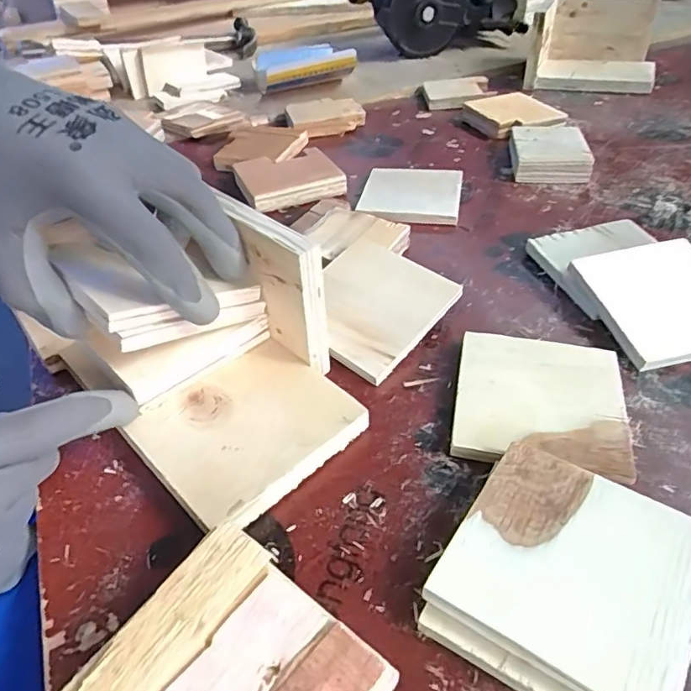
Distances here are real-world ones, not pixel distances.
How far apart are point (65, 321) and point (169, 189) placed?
88 millimetres

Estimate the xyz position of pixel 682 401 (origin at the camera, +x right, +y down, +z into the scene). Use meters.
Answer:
(0.194, 0.032, 0.303)

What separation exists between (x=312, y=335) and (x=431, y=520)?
0.119 metres

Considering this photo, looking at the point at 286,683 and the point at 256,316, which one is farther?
the point at 256,316

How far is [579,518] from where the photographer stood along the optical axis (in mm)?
232

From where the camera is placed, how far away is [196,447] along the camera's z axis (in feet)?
0.898

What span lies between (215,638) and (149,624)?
2.6 cm

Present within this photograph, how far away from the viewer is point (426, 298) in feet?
1.123

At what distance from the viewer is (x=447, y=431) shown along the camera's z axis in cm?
29.3

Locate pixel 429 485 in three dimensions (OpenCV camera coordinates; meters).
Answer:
(0.044, 0.073, 0.273)

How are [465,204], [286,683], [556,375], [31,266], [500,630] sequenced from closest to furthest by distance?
[286,683]
[500,630]
[31,266]
[556,375]
[465,204]

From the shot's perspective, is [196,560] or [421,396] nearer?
[196,560]

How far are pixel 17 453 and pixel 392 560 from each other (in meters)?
0.181

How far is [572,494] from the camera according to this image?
24.1 centimetres

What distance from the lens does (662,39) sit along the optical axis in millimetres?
861

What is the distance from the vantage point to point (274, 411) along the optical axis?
0.954ft

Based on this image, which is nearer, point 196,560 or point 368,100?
point 196,560

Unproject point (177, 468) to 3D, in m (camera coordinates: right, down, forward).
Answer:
(-0.085, 0.062, 0.264)

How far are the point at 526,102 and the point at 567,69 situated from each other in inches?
9.29

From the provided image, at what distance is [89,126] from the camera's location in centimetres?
23.9

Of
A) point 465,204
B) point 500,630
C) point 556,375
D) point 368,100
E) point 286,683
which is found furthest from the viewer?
point 368,100

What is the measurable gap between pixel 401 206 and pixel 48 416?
1.063ft

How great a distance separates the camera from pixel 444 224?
1.475 feet
